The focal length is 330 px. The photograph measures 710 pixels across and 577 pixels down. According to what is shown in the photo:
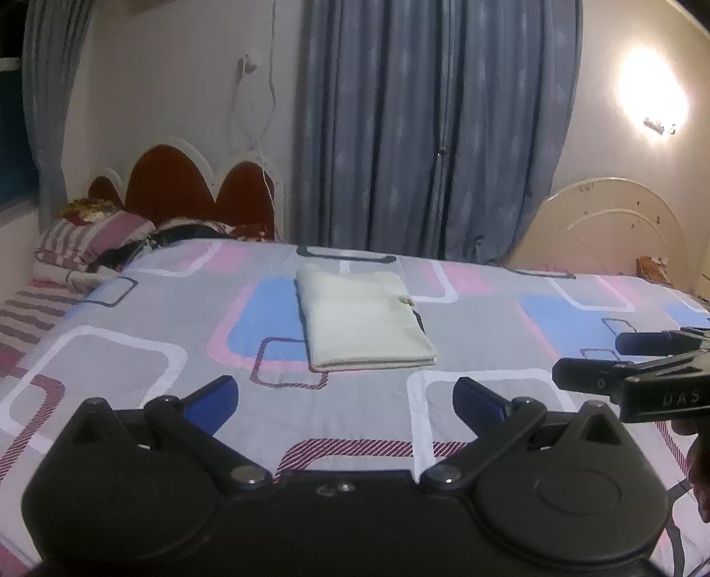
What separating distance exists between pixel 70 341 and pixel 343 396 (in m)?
0.487

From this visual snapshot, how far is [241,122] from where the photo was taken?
1.529 metres

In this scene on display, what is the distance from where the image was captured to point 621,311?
0.655 meters

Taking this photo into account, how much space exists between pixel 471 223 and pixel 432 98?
67.6 cm

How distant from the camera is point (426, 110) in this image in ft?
4.619

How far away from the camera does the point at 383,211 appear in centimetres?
161.9

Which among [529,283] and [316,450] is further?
[529,283]

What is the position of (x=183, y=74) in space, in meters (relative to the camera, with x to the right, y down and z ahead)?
(-0.937, -1.302, 1.379)

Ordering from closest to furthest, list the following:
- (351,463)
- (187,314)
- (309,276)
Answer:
(351,463), (187,314), (309,276)

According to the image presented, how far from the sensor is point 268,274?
2.312ft

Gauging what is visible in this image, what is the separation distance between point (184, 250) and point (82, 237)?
1.060 metres

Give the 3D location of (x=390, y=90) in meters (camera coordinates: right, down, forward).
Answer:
(0.205, -1.005, 1.323)

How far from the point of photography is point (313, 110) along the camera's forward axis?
4.602 ft

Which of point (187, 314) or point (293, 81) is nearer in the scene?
point (187, 314)

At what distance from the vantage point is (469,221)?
1.588 metres

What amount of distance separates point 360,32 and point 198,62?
0.920 m

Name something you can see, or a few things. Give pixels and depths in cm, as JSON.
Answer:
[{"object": "red headboard", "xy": [195, 191], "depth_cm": 164.3}, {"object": "cream cloth", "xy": [364, 322], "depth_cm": 53.2}, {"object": "cream board", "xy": [613, 231], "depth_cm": 154.9}, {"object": "patterned bedsheet", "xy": [133, 355], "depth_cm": 43.5}]

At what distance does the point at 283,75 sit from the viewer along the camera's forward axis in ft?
4.630
